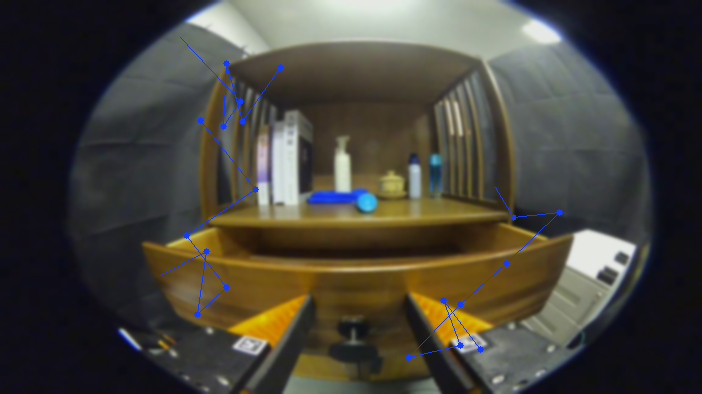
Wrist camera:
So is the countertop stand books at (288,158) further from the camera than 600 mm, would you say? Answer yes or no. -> no
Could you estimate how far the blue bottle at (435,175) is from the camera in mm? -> 525
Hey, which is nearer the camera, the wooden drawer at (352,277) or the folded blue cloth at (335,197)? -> wooden drawer
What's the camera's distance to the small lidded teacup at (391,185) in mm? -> 504
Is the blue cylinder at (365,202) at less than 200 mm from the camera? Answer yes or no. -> no
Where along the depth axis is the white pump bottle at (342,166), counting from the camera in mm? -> 522
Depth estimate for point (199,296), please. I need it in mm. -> 143
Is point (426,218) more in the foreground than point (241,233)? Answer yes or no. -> yes
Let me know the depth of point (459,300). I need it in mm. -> 134
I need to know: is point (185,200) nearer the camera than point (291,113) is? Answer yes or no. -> no
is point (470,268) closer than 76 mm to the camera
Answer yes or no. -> no
